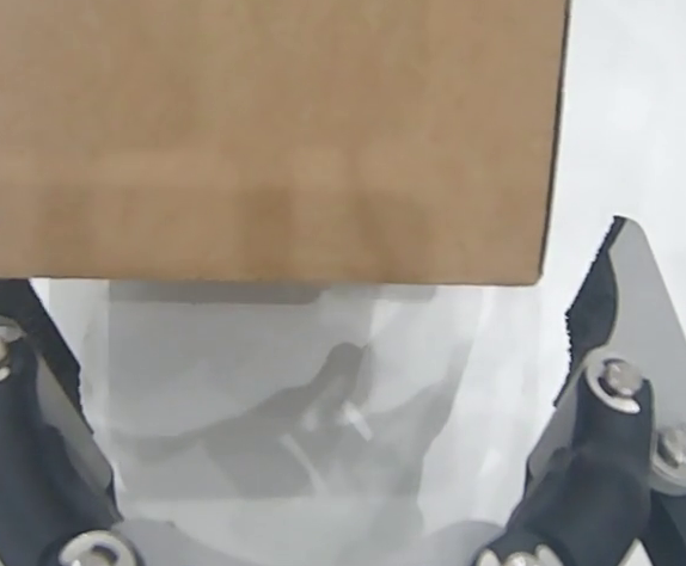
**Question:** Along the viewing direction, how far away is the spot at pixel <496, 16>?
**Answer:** It's roughly 7.0 cm from the lens.

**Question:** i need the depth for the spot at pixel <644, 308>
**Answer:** The depth is 9.9 cm.

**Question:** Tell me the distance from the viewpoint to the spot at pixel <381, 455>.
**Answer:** Estimated at 14.8 cm.

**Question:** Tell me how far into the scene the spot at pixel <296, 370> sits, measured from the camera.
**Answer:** Around 14.8 cm.

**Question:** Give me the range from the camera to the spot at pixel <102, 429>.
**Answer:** 13.9 cm from the camera.

